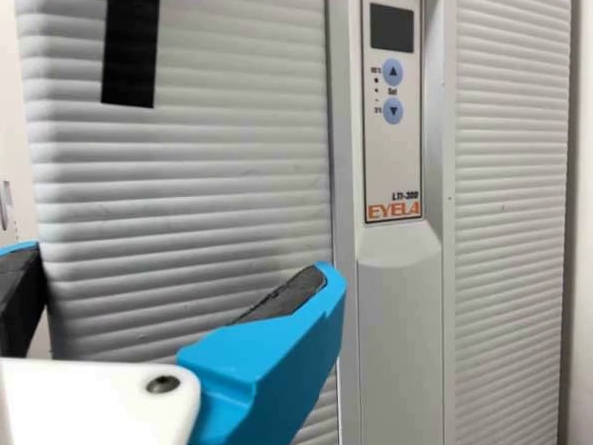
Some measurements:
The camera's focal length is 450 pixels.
The estimated depth of the spot at 279,189 from the camera is 16.6cm.
Measured from the camera, the spot at 420,319 is 19.4cm away.
The z-distance from the camera to the control panel at 393,159 is 18.4cm.
The distance of the spot at 420,319 from the control panel at 393,159 is about 7.0cm.
The distance from the camera to the ribbed door at 194,189 is 15.2cm.
The spot at 146,61 is at a depth of 14.2cm.
